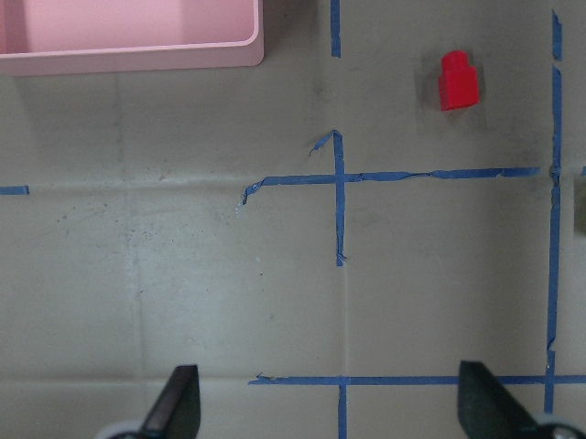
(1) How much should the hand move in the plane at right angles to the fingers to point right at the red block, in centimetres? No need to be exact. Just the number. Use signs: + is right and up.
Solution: +16, +17
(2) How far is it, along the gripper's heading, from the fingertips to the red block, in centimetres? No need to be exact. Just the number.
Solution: 30
